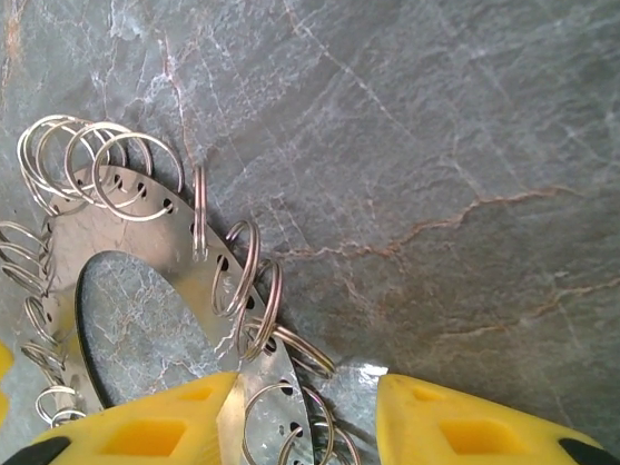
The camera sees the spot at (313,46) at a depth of 0.08 metres.
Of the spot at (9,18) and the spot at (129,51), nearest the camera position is the spot at (129,51).
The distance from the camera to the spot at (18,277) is 0.20 metres.
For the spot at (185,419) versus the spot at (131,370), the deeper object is the spot at (131,370).
